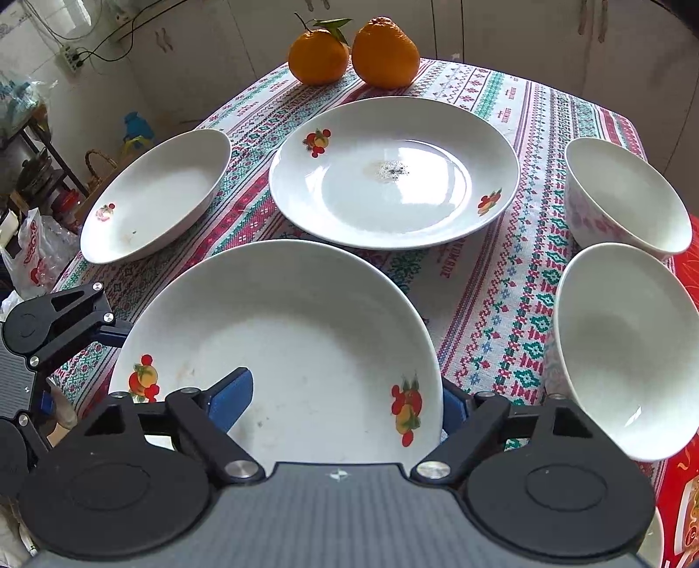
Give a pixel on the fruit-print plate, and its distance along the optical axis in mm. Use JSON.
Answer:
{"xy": [284, 331], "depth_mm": 169}

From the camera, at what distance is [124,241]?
265mm

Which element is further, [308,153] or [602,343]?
[308,153]

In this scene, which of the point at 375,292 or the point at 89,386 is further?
the point at 89,386

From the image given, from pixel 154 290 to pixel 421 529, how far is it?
251 mm

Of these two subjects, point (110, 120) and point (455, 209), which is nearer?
point (455, 209)

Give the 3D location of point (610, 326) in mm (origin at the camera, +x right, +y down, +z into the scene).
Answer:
(154, 15, 136)

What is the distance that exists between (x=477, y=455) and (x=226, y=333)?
14.9 centimetres

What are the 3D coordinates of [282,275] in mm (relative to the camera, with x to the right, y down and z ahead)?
(-29, -13, 170)

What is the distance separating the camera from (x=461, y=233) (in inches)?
6.46

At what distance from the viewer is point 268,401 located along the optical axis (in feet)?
0.50

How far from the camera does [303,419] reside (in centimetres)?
14.5

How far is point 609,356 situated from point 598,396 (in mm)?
24

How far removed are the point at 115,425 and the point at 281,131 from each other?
323 mm

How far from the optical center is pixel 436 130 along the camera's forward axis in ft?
0.80

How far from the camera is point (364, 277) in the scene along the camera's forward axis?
0.15 meters

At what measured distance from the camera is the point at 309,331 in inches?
6.50

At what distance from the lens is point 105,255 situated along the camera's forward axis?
9.53 inches
